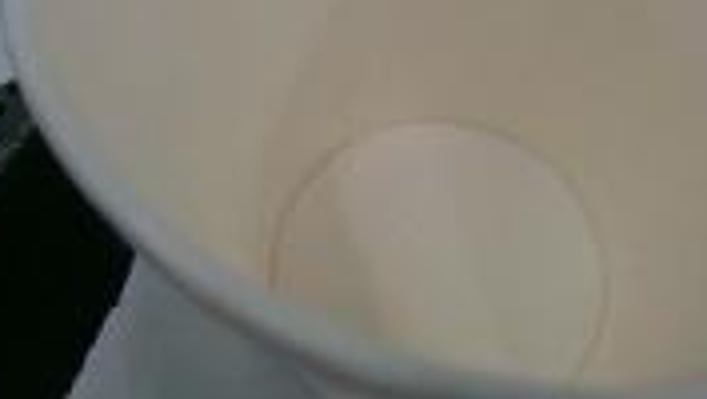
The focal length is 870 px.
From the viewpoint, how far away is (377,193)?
0.447ft

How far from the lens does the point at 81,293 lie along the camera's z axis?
86 millimetres

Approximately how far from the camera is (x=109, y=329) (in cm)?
14.0

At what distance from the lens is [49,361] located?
8.2 cm

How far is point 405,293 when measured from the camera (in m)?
0.13

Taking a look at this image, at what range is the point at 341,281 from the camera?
13.0 centimetres

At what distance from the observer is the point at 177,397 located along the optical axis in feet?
0.44

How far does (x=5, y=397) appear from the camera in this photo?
0.248 feet

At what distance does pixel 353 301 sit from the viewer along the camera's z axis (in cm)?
12.8

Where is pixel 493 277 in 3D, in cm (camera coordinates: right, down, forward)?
(2.1, 1.1, 12.8)
